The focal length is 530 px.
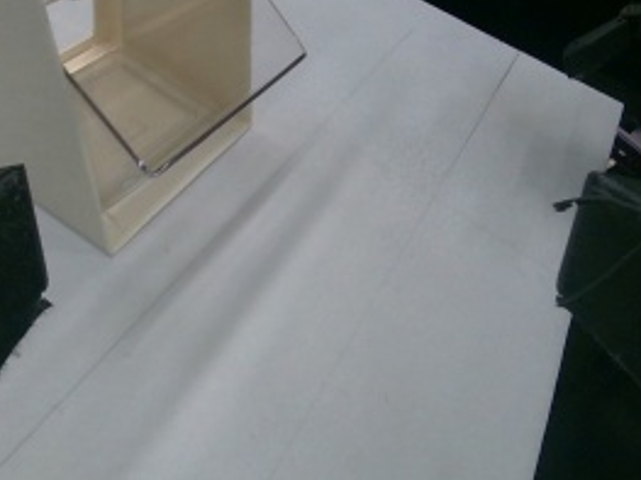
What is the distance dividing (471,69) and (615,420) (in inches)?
12.11

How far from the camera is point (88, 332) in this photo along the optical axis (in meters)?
0.238

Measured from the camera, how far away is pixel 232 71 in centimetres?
31.9

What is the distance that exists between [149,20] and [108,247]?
0.156m

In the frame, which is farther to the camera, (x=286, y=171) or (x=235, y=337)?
(x=286, y=171)

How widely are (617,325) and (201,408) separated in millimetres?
193

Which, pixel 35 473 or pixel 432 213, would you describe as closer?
pixel 35 473

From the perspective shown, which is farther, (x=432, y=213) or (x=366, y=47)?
(x=366, y=47)

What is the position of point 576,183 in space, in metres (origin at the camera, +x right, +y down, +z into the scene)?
(0.195, -0.043, 0.428)

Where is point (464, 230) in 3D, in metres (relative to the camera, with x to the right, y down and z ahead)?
(0.093, -0.006, 0.359)

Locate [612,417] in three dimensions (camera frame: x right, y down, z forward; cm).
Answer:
(15.8, 9.7, 30.6)

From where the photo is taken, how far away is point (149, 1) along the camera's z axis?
31.3 cm

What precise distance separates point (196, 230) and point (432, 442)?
16.3 cm

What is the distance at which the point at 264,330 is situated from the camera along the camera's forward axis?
10.57 inches

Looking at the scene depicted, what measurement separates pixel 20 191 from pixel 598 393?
1.060 ft

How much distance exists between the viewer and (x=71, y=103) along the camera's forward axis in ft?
0.651

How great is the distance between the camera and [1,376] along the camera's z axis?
8.47 inches

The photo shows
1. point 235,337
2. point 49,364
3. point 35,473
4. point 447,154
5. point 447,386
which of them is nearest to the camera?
point 35,473

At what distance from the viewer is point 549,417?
29.5cm

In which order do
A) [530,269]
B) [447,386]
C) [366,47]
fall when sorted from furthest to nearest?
[366,47]
[530,269]
[447,386]

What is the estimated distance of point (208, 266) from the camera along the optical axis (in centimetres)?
28.0

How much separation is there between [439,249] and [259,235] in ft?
0.382

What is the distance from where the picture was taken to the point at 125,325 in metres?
0.246
